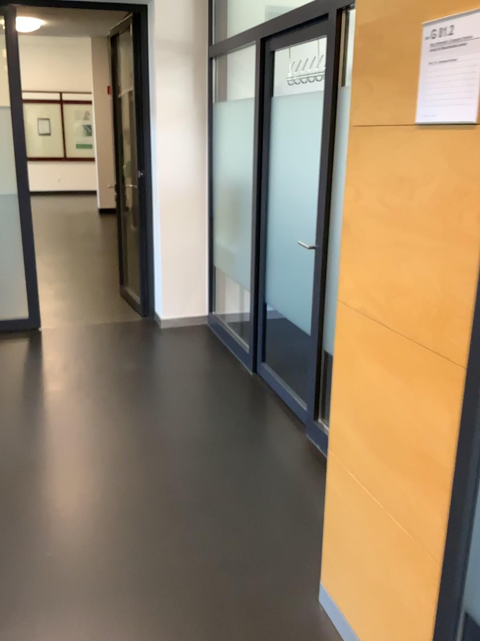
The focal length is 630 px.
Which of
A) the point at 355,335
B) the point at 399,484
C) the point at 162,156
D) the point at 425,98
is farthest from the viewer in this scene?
the point at 162,156

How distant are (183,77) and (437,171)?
3722mm

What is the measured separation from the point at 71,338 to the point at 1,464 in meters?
1.86

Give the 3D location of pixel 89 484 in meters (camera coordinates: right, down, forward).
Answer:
(-0.69, 0.75, 2.86)

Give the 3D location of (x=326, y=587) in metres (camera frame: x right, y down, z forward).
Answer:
(0.29, 0.90, 2.14)

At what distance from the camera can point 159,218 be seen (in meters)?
4.86

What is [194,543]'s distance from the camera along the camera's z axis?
248 centimetres

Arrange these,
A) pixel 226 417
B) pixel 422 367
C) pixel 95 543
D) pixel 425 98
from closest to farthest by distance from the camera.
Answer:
pixel 425 98 < pixel 422 367 < pixel 95 543 < pixel 226 417

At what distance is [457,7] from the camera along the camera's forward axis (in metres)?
1.28

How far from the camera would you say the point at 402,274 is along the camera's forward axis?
154cm

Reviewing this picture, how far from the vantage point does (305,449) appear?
3.21 meters

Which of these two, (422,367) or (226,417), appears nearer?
(422,367)

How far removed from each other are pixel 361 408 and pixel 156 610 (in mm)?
1018

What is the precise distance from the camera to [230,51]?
470cm

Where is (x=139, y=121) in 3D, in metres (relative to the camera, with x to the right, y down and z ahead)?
(-0.78, -1.54, 4.82)

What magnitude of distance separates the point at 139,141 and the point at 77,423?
2414mm

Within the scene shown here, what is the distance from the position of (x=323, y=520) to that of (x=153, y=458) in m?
1.22

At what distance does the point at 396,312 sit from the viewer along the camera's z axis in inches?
62.3

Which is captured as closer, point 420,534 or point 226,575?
point 420,534

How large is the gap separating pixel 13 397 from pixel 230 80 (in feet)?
9.18

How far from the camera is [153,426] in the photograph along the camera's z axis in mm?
3445

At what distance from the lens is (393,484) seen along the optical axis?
1.67m
